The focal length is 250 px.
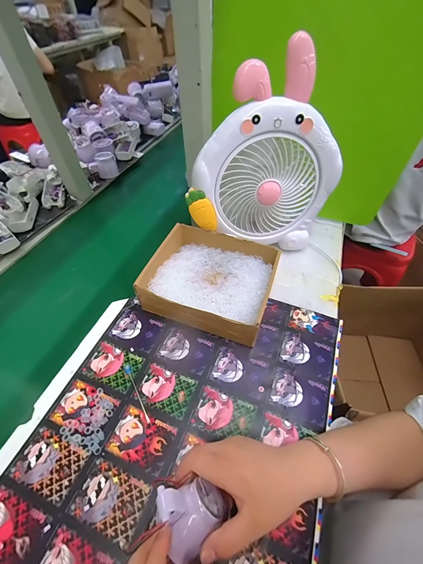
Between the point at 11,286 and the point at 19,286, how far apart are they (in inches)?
0.57

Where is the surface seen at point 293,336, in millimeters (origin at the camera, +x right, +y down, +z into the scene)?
(137, 92, 422)

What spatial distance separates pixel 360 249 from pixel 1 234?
112.4cm

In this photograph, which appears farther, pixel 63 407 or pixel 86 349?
pixel 86 349

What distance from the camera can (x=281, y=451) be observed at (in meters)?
0.28

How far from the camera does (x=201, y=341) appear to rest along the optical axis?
419 millimetres

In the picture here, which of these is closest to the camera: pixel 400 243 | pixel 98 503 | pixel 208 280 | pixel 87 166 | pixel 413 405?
pixel 98 503

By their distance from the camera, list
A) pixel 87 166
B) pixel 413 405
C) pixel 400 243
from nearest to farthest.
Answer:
1. pixel 413 405
2. pixel 87 166
3. pixel 400 243

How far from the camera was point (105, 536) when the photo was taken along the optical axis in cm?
27.5

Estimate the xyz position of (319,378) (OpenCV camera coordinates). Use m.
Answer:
(0.164, 0.147, 0.383)

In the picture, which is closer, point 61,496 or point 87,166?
point 61,496

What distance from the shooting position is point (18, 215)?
1.940 ft

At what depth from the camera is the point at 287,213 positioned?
1.621ft

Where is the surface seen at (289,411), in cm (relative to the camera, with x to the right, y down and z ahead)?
(10.9, 18.2, 35.1)

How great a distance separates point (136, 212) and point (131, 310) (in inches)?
15.53

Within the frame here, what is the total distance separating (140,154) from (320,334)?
754 mm

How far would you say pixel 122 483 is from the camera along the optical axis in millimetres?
305

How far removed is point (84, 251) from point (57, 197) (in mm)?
149

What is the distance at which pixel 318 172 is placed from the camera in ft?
1.44

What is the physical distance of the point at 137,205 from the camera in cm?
74.3

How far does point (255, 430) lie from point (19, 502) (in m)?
0.29

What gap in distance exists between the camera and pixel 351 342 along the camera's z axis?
1193 mm

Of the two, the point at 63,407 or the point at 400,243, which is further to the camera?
the point at 400,243
